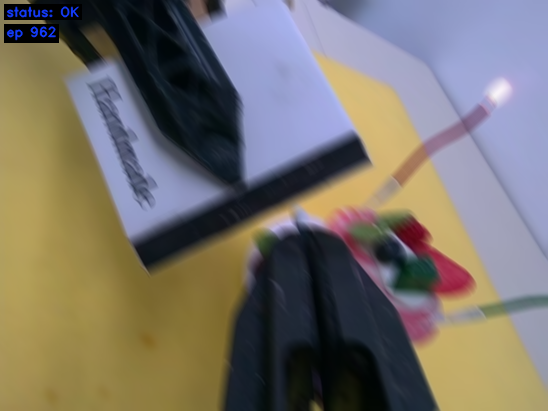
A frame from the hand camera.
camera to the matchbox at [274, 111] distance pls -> 113 mm.
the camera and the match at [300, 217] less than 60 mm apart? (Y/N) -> N.
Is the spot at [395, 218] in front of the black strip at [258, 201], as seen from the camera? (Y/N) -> N.
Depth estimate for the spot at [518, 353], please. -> 334 mm.
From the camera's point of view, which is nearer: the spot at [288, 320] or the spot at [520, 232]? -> The spot at [288, 320].
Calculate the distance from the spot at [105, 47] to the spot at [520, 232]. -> 647 mm.
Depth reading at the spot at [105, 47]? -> 123 mm.
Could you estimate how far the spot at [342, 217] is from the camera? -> 195 mm.
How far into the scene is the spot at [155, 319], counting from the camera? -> 167 mm.
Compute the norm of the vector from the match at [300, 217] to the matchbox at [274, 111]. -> 37 mm.
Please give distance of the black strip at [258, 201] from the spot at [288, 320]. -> 54 mm.
